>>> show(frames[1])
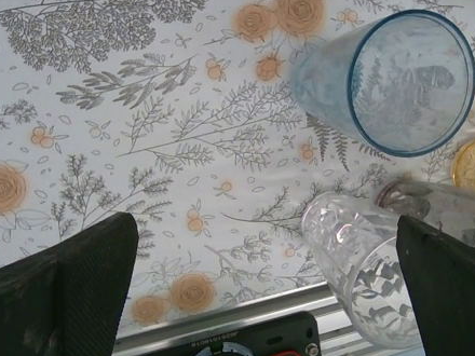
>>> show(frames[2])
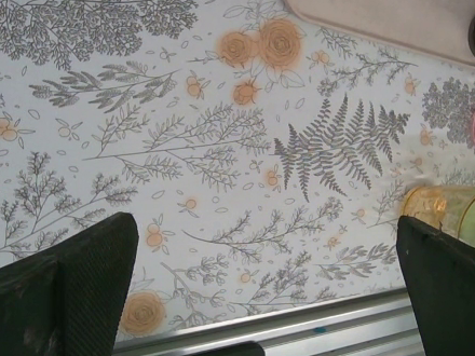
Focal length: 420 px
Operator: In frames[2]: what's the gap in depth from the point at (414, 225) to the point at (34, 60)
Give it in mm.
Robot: 191
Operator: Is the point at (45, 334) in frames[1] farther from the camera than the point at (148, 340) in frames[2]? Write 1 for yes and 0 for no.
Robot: 0
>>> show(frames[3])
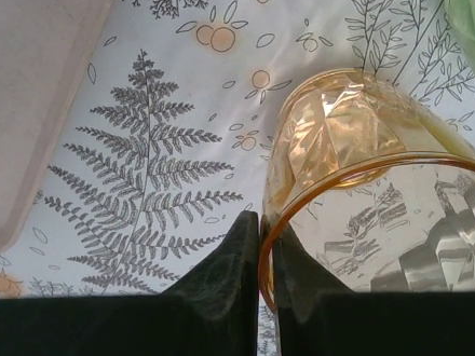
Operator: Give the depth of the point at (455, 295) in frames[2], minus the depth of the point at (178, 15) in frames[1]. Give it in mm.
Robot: -236
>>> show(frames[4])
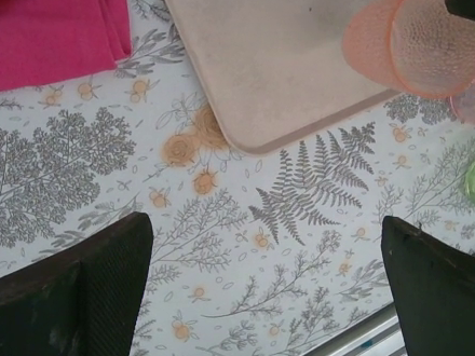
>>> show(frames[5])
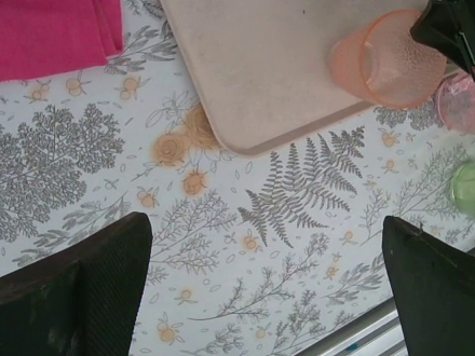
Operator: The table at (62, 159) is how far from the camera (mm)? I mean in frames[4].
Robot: 385
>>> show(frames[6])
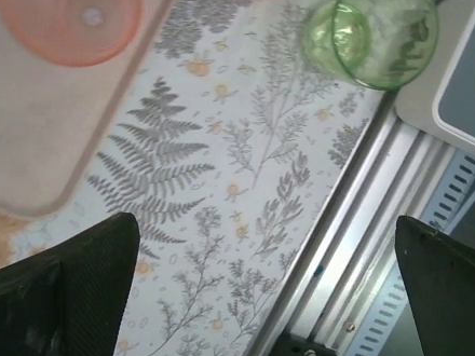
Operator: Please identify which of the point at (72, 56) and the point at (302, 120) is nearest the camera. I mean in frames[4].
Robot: point at (72, 56)
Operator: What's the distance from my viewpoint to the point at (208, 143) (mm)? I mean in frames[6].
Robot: 372
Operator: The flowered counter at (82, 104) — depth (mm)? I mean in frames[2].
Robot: 332
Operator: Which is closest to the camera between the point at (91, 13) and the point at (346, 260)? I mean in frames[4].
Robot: point at (91, 13)
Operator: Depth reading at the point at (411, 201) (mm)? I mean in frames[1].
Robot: 352
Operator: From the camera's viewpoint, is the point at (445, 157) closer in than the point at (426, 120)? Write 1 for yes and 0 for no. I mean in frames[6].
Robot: 0
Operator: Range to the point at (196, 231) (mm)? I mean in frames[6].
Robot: 388
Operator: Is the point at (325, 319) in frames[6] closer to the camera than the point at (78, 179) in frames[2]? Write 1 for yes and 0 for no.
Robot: 0
